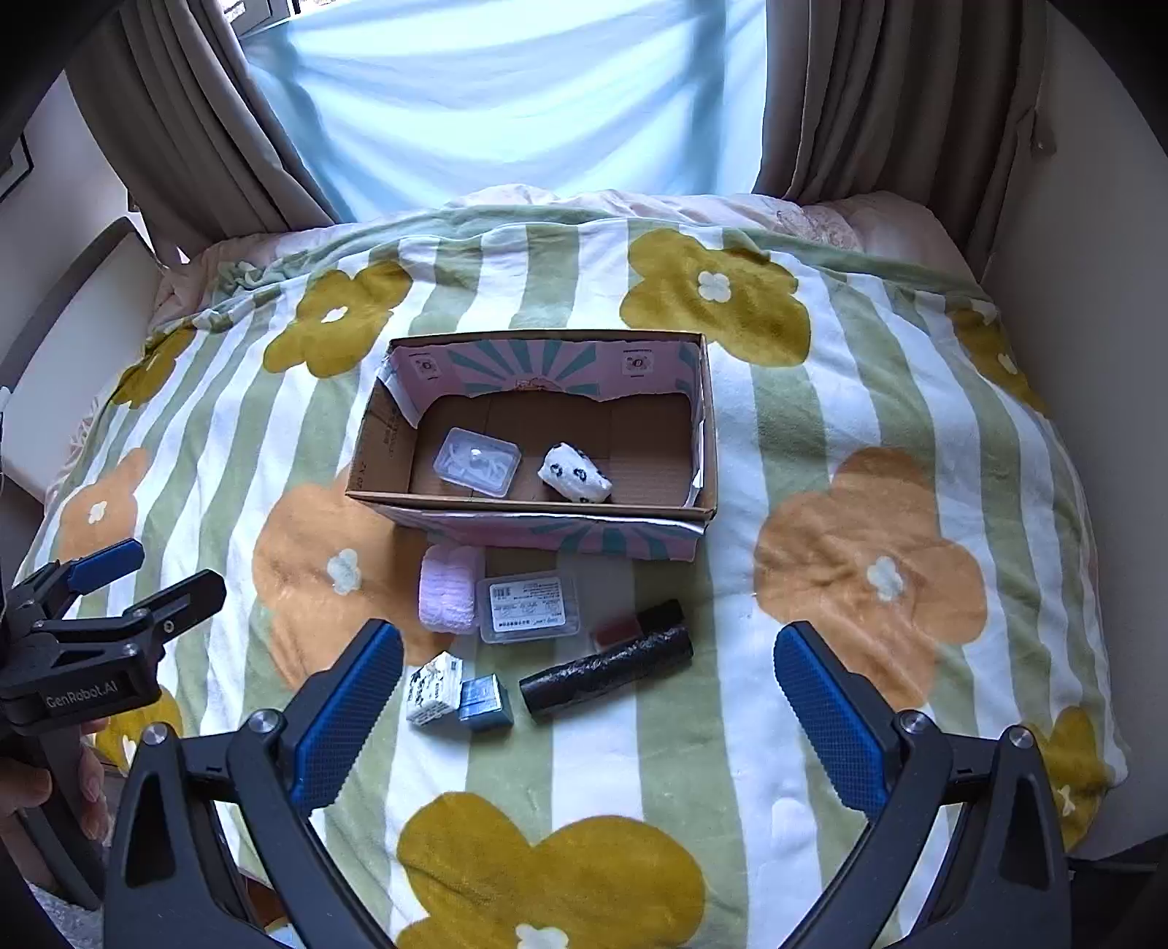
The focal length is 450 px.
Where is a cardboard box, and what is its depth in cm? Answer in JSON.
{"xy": [626, 396], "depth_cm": 46.5}
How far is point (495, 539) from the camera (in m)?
0.416
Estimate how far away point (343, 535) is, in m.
0.441
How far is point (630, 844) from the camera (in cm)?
26.9
